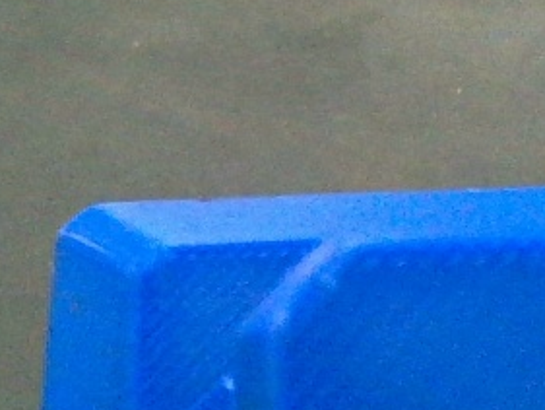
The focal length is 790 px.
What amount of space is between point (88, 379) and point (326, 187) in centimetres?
47.9

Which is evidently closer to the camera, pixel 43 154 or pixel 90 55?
pixel 43 154

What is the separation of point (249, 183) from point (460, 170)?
0.527 ft

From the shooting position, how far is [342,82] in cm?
68.1

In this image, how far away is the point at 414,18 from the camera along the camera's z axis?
31.59 inches

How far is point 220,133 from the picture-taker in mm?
602

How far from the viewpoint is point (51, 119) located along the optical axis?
59.7 cm

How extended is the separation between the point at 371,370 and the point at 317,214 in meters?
0.024

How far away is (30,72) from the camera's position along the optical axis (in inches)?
25.56

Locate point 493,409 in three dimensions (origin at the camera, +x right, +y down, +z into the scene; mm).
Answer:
(18, 17, 64)

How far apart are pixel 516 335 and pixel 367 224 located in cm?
1.5

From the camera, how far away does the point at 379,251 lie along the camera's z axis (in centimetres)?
6.3

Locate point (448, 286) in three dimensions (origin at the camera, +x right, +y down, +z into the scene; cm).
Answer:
(1.4, 0.7, 6.4)

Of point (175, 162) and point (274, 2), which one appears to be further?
point (274, 2)

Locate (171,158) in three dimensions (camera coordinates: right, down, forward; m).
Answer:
(-0.073, -0.034, 0.570)

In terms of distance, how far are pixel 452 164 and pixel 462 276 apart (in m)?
0.541

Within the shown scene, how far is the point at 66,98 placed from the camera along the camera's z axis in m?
0.623

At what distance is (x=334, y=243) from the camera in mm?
63

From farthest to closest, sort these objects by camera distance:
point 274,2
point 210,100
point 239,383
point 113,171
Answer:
point 274,2, point 210,100, point 113,171, point 239,383

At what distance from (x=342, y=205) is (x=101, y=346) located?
0.028m

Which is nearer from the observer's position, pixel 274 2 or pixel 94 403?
pixel 94 403

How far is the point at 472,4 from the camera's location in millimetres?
846

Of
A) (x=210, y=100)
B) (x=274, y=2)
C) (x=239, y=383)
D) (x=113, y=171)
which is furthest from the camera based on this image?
(x=274, y=2)
